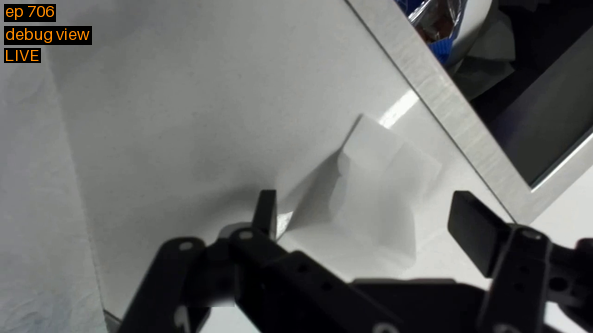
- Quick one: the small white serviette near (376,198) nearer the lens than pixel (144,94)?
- No
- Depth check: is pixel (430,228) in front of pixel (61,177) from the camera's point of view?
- No
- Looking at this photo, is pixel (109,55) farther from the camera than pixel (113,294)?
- No
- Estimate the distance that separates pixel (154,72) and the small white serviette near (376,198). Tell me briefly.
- Pixel (154,72) and the small white serviette near (376,198) are 12.1cm apart.
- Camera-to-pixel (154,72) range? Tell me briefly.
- Looking through the camera, pixel (154,72) is about 14.6cm away.
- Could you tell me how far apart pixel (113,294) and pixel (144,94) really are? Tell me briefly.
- From pixel (113,294) to pixel (144,94) it is 9.7cm.
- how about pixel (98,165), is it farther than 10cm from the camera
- Yes
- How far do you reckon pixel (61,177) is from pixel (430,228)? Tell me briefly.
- Measured in 3D, the distance from pixel (61,177) to pixel (430,228) is 18.2cm.
